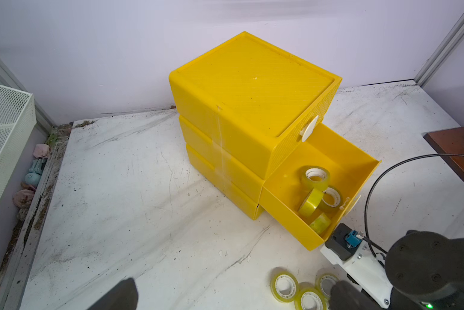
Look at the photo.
[request] 10 cm wide hole, the yellow-green tape roll at column 283, row 281 pass or not
Reply YES or NO.
[reply] YES
[request] How far from the camera would you say the matt yellow plastic drawer at column 249, row 93 is? Answer in cm. Round it.
[reply] ~30 cm
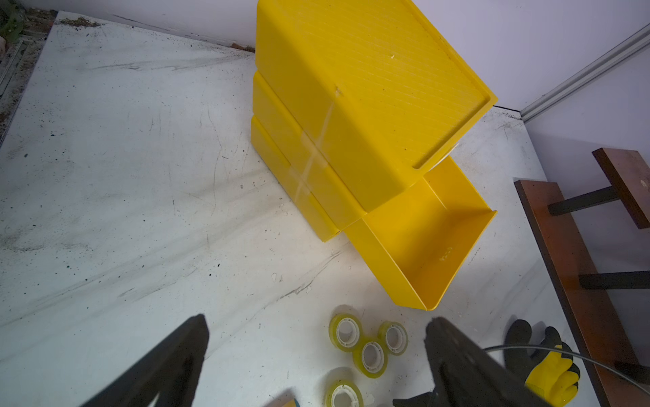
[request] How far from the camera would you say the yellow-green tape roll at column 346, row 334 is? Answer in cm. Round it.
[reply] ~34 cm
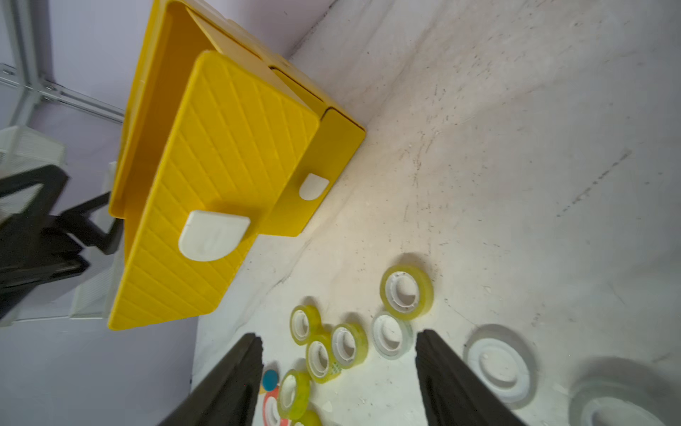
[request] How far from the camera would you say the yellow-green tape roll at column 405, row 281 is? Answer in cm. Round it.
[reply] ~25 cm
